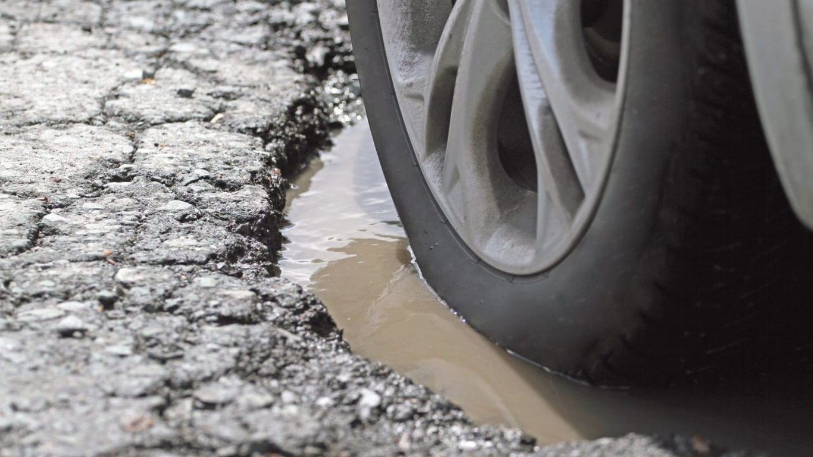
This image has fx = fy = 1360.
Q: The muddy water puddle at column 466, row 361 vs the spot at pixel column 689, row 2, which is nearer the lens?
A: spot at pixel column 689, row 2
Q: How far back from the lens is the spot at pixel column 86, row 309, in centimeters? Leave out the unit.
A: 100.5
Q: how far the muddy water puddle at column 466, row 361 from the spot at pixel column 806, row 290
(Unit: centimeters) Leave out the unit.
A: 26.7
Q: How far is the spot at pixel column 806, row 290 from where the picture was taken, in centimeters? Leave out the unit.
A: 92.1
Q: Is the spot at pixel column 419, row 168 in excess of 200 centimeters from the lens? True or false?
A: false
